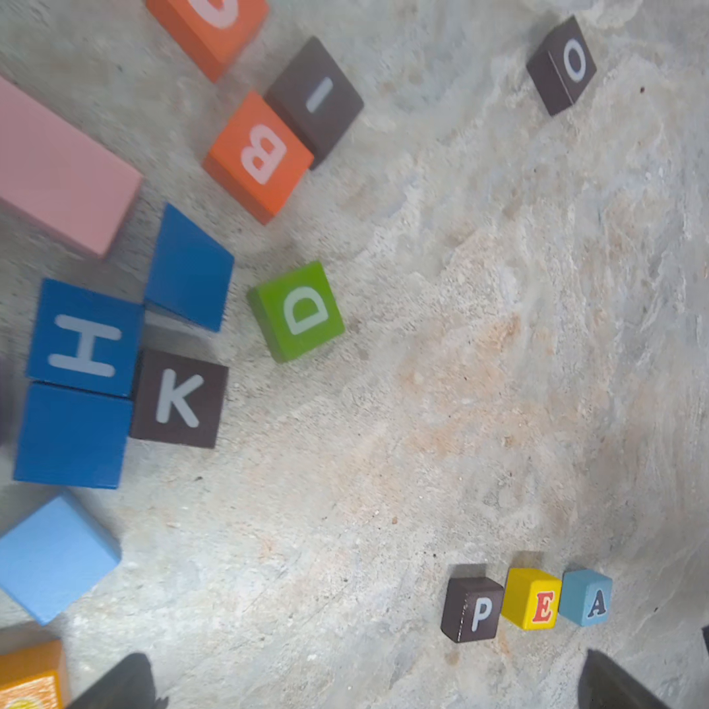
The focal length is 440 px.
Question: need to line the fingers up with the blue block at x=55, y=553, which way, left or right?
Answer: Left

Question: Work out how much the end effector should move sideways and vertically to point at the green block at x=293, y=303. In cm, please.
Answer: Left 3.0cm, then up 4.7cm

Question: The green block at x=293, y=303: how far in front of the fingers, along the direction the hand points? In cm, please.
Answer: Approx. 10.9cm

